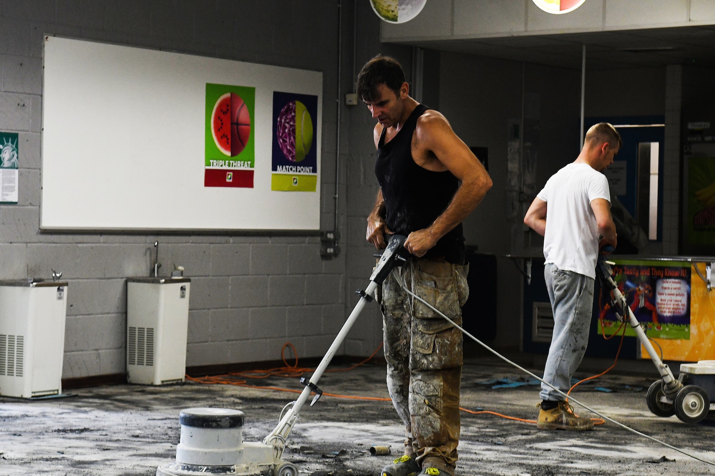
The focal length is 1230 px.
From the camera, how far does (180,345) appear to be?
8766 mm

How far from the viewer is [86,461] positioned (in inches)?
222

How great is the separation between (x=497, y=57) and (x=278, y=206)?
258 cm

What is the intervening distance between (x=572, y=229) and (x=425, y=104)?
376 cm

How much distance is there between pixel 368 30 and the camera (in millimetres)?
10348

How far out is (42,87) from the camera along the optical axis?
8181 millimetres

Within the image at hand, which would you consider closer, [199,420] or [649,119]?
[199,420]

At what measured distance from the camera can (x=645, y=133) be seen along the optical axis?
12.0m

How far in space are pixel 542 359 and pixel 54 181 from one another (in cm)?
443

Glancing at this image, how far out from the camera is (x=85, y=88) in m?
8.45

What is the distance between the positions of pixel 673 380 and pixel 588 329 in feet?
2.22

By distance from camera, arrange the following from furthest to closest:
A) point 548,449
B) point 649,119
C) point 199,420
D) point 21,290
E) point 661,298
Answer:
point 649,119 → point 661,298 → point 21,290 → point 548,449 → point 199,420

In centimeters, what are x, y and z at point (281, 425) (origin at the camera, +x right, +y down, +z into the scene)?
(-30, 74, 490)

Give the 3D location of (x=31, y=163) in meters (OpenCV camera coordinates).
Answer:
(-2.16, -0.50, 8.12)

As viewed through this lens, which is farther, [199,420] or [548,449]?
[548,449]

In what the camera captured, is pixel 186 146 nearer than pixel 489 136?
Yes

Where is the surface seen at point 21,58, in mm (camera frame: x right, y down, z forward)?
(-2216, -1188, 8067)

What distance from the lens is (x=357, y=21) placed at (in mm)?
10407

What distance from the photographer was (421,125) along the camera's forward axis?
502cm

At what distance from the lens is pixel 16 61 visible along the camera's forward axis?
26.4ft

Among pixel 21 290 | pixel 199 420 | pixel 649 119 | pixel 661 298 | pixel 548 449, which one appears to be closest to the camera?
pixel 199 420

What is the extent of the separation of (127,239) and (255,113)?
5.16 feet

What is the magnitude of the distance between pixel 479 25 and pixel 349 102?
1346 mm
